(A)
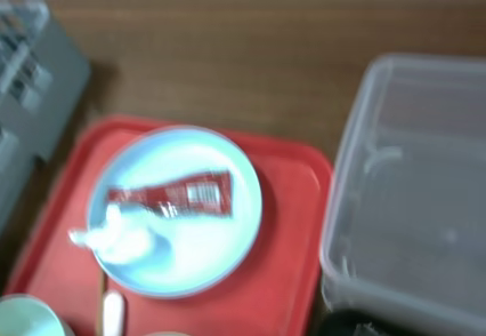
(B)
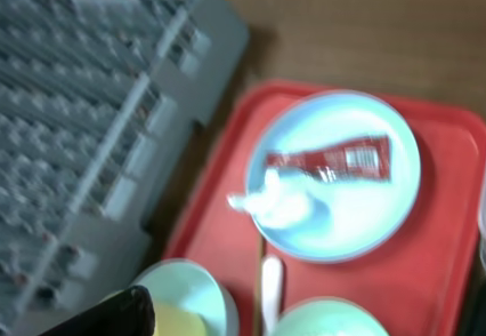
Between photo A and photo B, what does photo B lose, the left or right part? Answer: Right
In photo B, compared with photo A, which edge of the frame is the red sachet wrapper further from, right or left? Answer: Left
